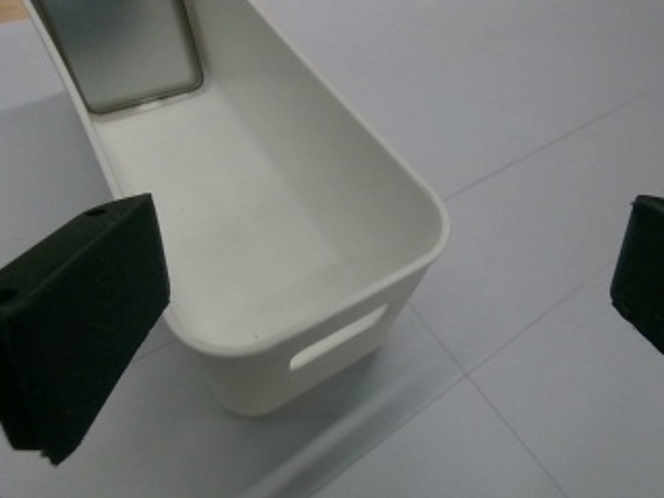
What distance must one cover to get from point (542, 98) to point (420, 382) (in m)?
0.27

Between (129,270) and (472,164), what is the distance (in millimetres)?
269

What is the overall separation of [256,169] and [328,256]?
77mm

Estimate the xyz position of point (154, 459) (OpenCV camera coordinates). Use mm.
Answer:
(-73, 88, 191)

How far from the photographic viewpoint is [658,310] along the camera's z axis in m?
0.08

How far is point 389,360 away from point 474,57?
28.6 cm

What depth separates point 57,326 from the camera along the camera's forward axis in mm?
63

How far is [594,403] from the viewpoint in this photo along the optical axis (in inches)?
8.56

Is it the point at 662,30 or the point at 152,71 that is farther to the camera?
the point at 662,30

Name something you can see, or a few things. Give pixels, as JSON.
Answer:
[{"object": "slot handle", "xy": [337, 337]}]

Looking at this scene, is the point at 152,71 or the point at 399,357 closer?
the point at 399,357

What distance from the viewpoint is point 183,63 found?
1.016 ft

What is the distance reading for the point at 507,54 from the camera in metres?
0.39

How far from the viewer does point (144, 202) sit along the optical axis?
85 mm

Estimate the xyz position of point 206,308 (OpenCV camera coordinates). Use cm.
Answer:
(-6.2, 3.0, 23.0)

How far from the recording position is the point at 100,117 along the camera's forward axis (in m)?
0.30

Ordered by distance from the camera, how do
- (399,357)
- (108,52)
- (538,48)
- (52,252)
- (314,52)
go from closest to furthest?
(52,252)
(399,357)
(108,52)
(314,52)
(538,48)

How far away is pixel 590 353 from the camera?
233 mm
